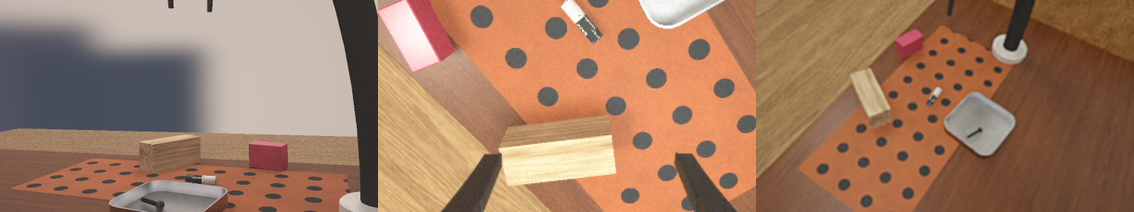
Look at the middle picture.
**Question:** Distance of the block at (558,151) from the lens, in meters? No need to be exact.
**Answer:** Approx. 0.40 metres

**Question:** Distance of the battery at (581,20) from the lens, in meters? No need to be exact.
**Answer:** Approx. 0.39 metres

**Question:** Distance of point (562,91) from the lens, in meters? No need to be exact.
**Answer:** Approx. 0.43 metres

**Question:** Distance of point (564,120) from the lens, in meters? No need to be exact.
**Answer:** Approx. 0.45 metres

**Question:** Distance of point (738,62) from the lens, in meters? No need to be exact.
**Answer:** Approx. 0.41 metres

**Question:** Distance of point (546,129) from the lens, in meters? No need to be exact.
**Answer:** Approx. 0.43 metres

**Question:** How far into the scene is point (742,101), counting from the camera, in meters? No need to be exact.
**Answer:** Approx. 0.43 metres

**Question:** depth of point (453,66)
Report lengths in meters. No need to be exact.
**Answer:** Approx. 0.43 metres

